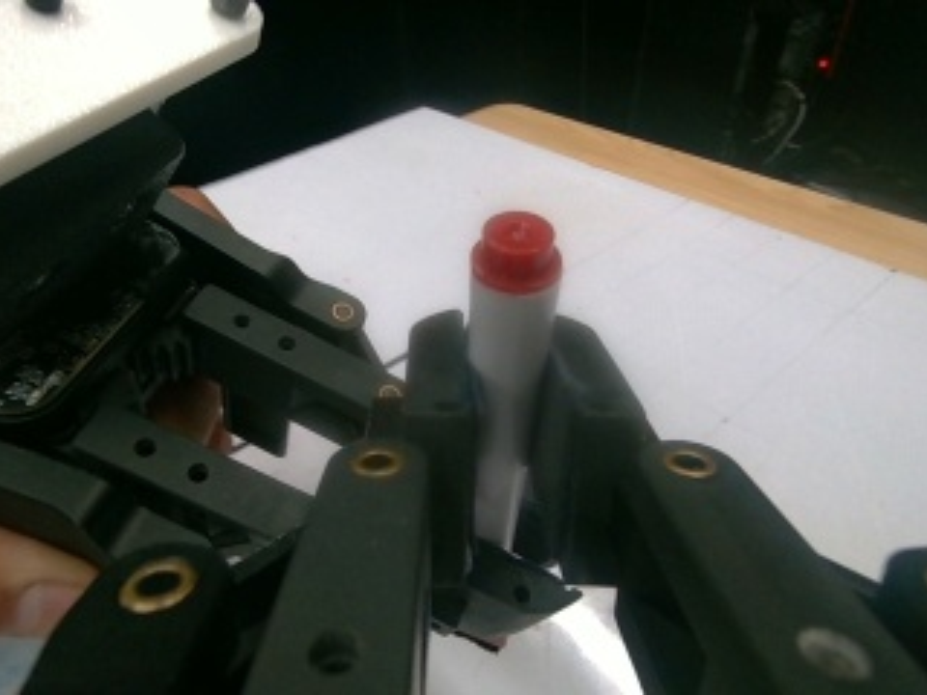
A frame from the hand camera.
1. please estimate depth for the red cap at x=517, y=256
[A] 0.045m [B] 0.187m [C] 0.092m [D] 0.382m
[C] 0.092m
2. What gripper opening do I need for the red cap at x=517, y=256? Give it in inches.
0.5in
